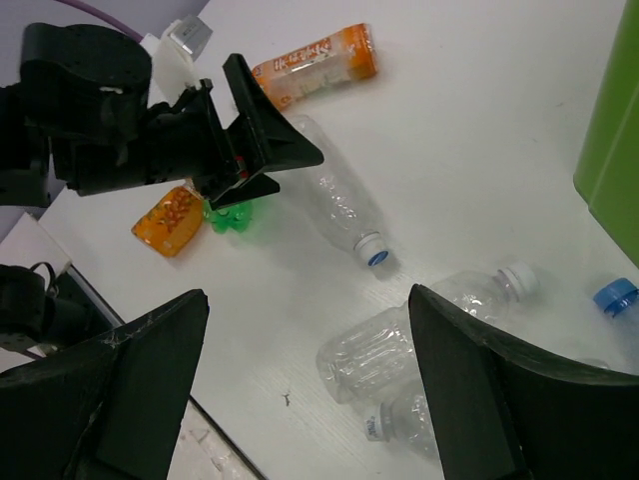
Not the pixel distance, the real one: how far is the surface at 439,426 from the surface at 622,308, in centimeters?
Somewhere around 29.7 cm.

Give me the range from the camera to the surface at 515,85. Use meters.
0.456 m or so.

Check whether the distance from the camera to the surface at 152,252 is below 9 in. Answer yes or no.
no

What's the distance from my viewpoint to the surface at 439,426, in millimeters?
The surface at 439,426 sits about 111 mm away.

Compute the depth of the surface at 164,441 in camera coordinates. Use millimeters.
Depth: 108 mm.

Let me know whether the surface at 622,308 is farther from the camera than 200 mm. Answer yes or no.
yes

